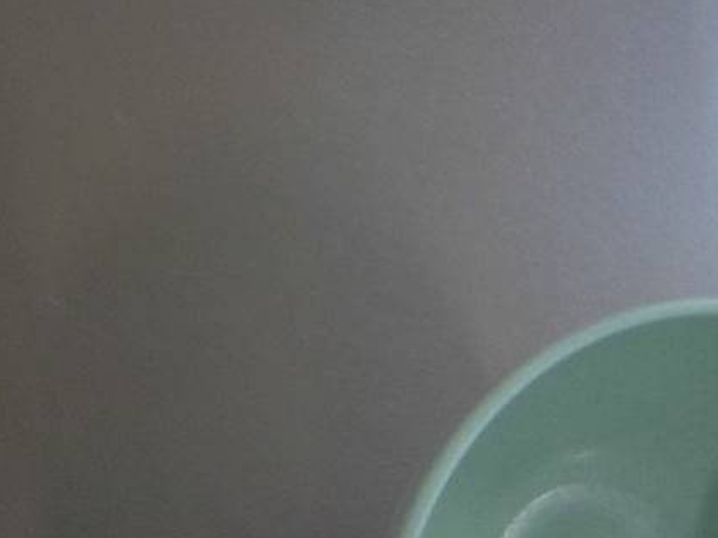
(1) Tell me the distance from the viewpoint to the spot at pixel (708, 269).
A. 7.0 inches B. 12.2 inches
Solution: B
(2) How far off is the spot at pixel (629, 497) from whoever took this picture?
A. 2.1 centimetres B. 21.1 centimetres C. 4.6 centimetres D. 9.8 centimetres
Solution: B
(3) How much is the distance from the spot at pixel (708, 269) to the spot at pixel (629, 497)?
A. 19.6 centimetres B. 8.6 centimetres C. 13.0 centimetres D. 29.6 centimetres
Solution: C
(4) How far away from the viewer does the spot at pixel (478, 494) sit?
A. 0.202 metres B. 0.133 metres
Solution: A
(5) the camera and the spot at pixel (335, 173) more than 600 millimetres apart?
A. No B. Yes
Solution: A
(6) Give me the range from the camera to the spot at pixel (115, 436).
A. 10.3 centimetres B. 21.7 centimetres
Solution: B
